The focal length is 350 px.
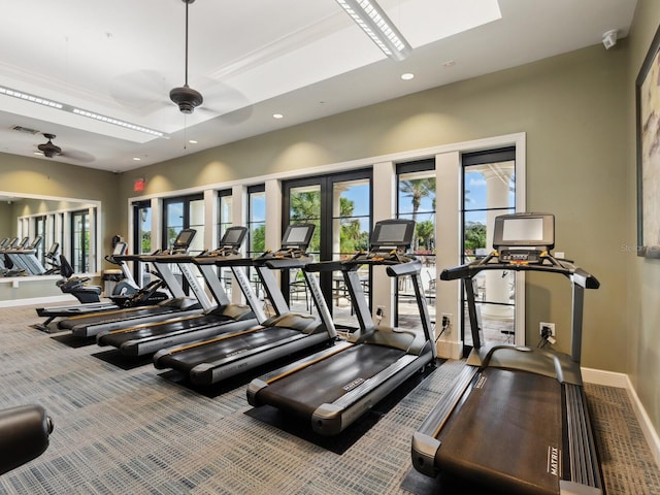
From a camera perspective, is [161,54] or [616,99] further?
[161,54]

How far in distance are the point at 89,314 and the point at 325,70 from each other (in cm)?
506

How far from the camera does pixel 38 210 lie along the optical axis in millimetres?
8094

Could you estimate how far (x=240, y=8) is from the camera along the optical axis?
12.1 feet

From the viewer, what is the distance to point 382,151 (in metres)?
4.77

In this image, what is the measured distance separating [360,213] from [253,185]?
232 cm

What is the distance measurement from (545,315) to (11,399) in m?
5.09

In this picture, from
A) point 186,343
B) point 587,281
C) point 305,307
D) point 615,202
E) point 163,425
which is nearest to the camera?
point 587,281

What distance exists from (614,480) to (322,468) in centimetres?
168

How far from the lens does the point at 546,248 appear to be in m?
2.91

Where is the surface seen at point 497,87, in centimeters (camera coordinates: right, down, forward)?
(191, -183, 397)

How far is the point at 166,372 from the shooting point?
3.70 metres

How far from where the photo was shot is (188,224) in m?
7.76

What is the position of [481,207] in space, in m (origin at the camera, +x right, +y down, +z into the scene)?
(1.84, -0.48, 4.23)

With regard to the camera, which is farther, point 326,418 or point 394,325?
point 394,325

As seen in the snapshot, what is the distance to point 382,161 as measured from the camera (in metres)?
4.74

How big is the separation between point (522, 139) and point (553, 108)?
0.40m

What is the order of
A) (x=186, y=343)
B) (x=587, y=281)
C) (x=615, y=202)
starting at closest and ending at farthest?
(x=587, y=281) → (x=615, y=202) → (x=186, y=343)

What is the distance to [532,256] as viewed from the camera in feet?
9.35

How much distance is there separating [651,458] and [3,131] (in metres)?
9.44

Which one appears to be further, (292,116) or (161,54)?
(292,116)

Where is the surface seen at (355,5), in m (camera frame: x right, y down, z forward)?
(0.19, -1.82, 2.63)

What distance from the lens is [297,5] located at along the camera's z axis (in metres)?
3.65
